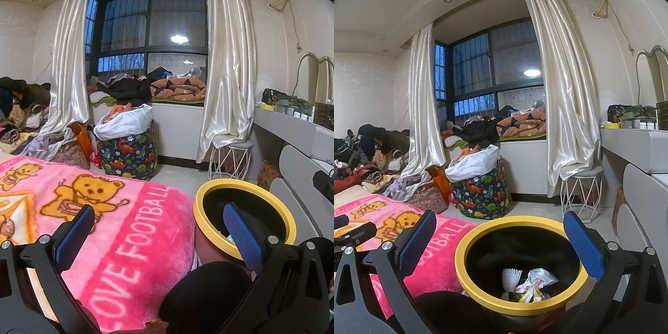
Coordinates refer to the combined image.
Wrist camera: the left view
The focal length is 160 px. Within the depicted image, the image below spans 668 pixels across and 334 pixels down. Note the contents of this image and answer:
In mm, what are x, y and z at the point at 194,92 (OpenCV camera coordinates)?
(263, -688, 1352)

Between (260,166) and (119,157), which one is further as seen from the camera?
(260,166)

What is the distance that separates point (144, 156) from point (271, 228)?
106.5 cm

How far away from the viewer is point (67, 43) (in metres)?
1.05

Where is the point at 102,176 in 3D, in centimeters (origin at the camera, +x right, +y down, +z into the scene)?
(-20.1, 3.0, 47.0)

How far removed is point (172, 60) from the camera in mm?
1846

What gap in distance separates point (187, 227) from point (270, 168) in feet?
3.45

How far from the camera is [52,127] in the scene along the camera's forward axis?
50.40 inches

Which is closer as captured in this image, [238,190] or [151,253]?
[151,253]

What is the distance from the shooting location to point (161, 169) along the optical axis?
161.9 centimetres

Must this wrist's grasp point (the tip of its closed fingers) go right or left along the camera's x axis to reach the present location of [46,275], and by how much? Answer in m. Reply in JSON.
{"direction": "left", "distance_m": 0.038}

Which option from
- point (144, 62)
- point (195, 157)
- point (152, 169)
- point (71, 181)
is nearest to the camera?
point (71, 181)

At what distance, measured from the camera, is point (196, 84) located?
1.31 metres

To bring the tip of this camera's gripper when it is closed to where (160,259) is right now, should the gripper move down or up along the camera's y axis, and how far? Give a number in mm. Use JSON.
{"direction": "down", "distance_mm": 129}

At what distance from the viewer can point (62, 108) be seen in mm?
1335

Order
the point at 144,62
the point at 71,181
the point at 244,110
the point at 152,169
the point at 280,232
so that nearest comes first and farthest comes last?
the point at 280,232
the point at 71,181
the point at 244,110
the point at 152,169
the point at 144,62

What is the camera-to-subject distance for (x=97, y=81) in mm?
1761

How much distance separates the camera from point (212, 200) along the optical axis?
404mm

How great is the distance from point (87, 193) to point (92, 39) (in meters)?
2.77

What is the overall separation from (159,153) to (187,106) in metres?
0.57

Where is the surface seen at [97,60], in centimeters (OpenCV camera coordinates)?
(-110.8, -174.9, 198.1)

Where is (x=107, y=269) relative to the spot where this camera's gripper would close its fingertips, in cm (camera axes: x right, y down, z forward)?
(-8.2, 13.1, 6.9)

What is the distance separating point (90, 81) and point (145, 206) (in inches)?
83.67

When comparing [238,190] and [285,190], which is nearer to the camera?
[238,190]

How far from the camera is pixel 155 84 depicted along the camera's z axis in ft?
4.60

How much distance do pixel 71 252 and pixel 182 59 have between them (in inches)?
92.12

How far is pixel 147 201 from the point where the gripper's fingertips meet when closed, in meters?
0.26
